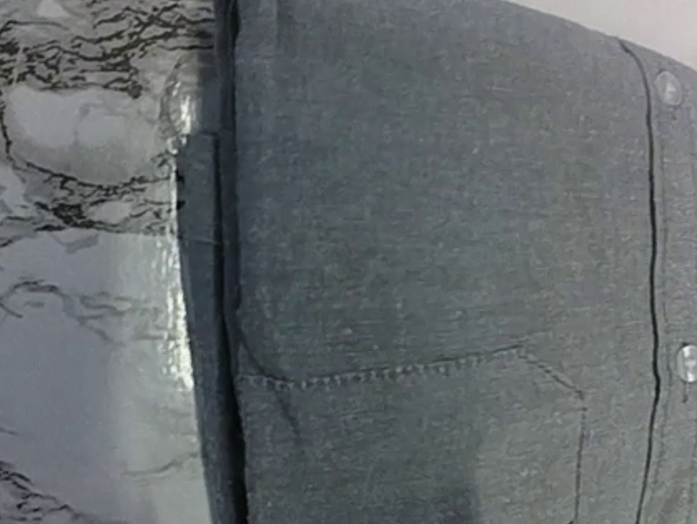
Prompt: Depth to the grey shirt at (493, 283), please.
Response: Maybe 4.9 in.

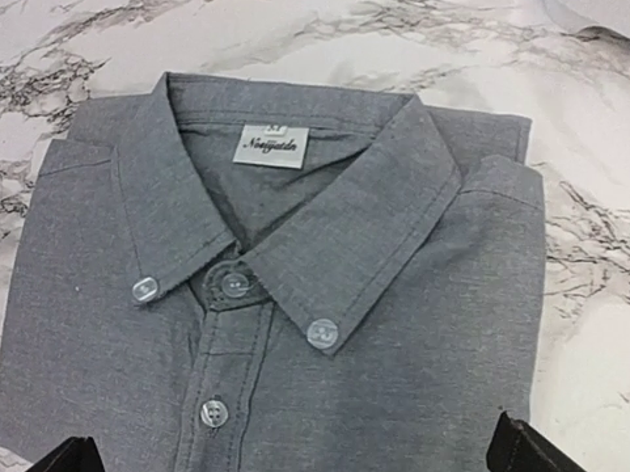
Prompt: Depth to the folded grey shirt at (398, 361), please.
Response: Maybe 6.6 in.

